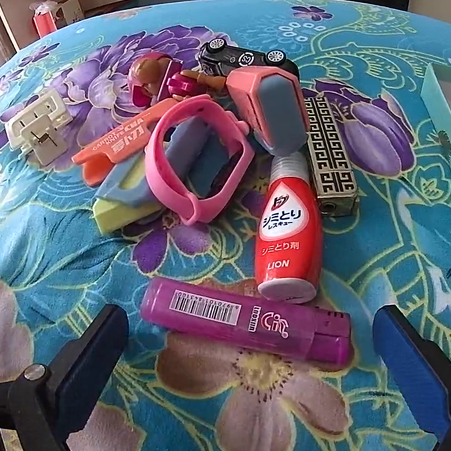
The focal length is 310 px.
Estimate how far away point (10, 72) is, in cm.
28.9
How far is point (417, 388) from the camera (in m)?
0.07
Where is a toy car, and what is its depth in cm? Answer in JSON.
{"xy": [245, 58], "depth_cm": 17.6}
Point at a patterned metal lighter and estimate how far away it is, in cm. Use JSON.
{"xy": [330, 153], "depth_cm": 14.5}
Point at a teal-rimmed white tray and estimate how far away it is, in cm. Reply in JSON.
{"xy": [450, 158], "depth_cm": 14.7}
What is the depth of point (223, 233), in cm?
13.8
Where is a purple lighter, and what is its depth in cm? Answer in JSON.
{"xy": [245, 321], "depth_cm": 10.4}
